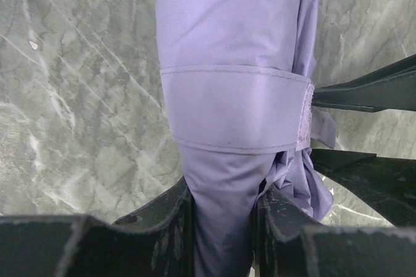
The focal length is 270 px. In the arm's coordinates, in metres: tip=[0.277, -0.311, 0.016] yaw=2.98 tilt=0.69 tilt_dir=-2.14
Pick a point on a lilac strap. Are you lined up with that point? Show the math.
Lilac strap: pixel (233, 107)
Spot straight below the gripper: (224, 162)
Offset right in the picture ≈ -0.012 m, ignoring height (the point only appears right of the landing spot because of the viewpoint)
Offset up in the picture ≈ 0.043 m
Picture right, in the arm's axes = (cos(yaw), sin(yaw)) = (cos(2.98), sin(2.98)) = (-0.987, 0.161)
Picture up, in the arm's axes = (-sin(yaw), cos(yaw)) = (-0.161, -0.987)
Move = offset right * picture right + offset up * picture up = -0.012 * (-0.987, 0.161) + 0.043 * (-0.161, -0.987) = (0.005, -0.044) m
Target = tip + move = (0.277, -0.311) + (0.005, -0.044) = (0.282, -0.355) m
Distance to move = sqrt(0.005^2 + (-0.044)^2) = 0.044 m
Lined up (within 0.02 m)? 0.044 >= 0.02, so no
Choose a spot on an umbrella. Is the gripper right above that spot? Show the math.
Umbrella: pixel (227, 40)
Spot straight below the gripper: (224, 162)
Offset right in the picture ≈ -0.013 m
Offset up in the picture ≈ 0.065 m
Picture right, in the arm's axes = (cos(yaw), sin(yaw)) = (cos(2.98), sin(2.98)) = (-0.987, 0.161)
Picture up, in the arm's axes = (-sin(yaw), cos(yaw)) = (-0.161, -0.987)
Move = offset right * picture right + offset up * picture up = -0.013 * (-0.987, 0.161) + 0.065 * (-0.161, -0.987) = (0.002, -0.066) m
Target = tip + move = (0.277, -0.311) + (0.002, -0.066) = (0.279, -0.377) m
Distance to move = sqrt(0.002^2 + (-0.066)^2) = 0.066 m
Lined up (within 0.02 m)? 0.066 >= 0.02, so no
